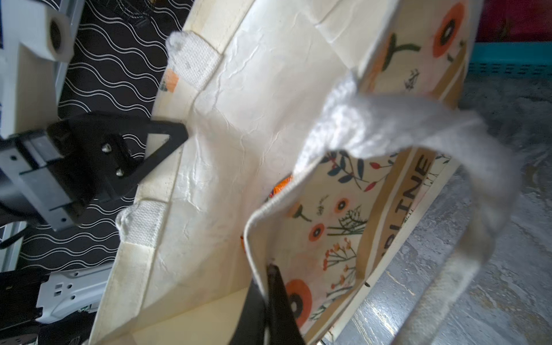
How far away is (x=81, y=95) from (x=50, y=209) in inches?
18.01

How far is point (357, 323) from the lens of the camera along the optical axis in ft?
0.975

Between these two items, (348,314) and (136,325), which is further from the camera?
(348,314)

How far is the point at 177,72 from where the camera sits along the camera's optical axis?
0.157 meters

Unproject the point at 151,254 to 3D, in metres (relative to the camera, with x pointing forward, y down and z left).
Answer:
(0.193, 0.082, 0.114)

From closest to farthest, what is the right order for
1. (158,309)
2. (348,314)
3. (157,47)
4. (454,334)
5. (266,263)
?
(266,263) < (158,309) < (454,334) < (348,314) < (157,47)

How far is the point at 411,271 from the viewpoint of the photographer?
0.874 feet

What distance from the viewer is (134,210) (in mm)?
183

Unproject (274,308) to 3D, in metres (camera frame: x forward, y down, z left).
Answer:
(0.067, 0.046, -0.003)

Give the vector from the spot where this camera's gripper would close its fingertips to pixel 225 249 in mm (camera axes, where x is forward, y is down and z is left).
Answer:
(158, 51, 52)

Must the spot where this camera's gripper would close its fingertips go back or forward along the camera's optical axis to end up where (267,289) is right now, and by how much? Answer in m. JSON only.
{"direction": "back", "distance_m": 0.020}

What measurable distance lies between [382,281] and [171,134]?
0.338 meters

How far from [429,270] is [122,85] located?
700 millimetres

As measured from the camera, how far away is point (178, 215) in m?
0.203

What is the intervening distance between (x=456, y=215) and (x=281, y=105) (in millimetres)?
261

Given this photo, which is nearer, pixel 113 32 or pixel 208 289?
pixel 208 289

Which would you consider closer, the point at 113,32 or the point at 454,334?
the point at 454,334

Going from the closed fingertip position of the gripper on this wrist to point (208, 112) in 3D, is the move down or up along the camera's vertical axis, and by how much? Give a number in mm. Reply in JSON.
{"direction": "up", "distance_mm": 101}

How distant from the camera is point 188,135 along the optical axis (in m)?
0.185

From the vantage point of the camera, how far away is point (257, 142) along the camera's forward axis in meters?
0.237

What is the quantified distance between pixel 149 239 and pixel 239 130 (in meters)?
0.138

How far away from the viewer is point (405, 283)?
10.56 inches

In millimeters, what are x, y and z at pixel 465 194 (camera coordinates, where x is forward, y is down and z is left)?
(245, 32, -253)

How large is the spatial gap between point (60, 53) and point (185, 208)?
0.500 ft

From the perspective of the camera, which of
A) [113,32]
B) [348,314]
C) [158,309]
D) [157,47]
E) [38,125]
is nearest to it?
[38,125]

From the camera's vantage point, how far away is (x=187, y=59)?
0.154 meters

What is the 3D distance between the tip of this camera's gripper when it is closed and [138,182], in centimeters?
14.2
